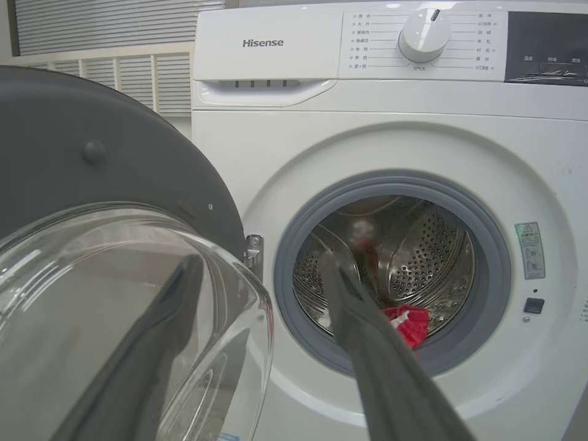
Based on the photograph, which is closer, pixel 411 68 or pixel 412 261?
pixel 411 68

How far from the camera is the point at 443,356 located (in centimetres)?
47.6

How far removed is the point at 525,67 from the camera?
0.353 metres

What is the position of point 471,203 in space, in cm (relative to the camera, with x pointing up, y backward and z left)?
(2.2, -41.2, -23.2)

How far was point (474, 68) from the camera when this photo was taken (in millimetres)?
358

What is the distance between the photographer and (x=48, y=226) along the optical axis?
0.482ft

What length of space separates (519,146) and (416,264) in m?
0.446

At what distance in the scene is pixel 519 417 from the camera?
0.461 meters

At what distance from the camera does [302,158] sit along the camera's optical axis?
0.413 metres

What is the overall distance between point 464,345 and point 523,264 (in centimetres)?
14.4

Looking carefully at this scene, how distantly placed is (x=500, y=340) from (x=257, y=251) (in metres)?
0.375

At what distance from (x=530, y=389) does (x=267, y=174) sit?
486 mm

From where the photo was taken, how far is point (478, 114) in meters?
0.370

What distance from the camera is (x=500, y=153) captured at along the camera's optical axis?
0.385 metres

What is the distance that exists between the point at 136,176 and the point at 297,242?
0.927ft

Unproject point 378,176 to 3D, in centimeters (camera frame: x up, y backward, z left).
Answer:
(5.9, -41.4, -11.3)

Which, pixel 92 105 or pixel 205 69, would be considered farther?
pixel 205 69

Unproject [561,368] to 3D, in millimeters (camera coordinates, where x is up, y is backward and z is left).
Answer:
(-206, -437, -373)

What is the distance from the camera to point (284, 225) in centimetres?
44.5

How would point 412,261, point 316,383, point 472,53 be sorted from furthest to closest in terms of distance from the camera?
1. point 412,261
2. point 316,383
3. point 472,53

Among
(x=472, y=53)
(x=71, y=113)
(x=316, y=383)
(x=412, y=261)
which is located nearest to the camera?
(x=71, y=113)

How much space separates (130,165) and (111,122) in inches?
1.22

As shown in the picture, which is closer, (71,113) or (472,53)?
(71,113)
